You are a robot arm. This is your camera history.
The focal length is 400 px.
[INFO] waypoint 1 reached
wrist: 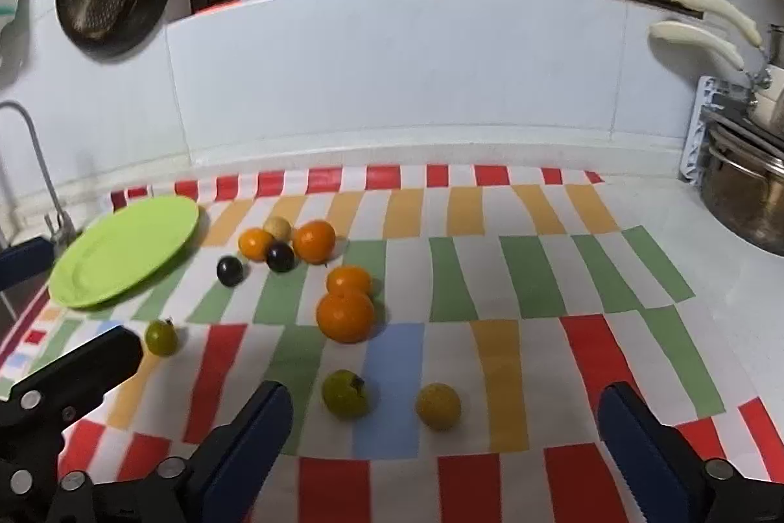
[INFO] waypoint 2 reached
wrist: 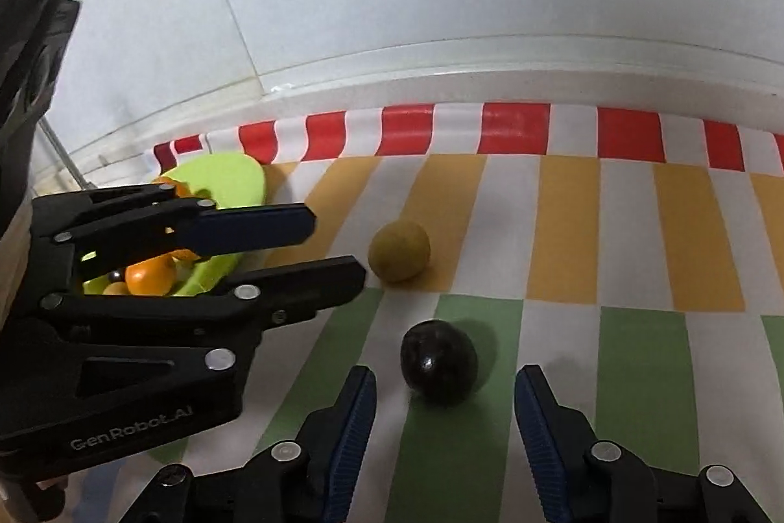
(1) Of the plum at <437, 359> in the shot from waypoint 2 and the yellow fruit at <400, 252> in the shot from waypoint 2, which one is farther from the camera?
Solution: yellow fruit
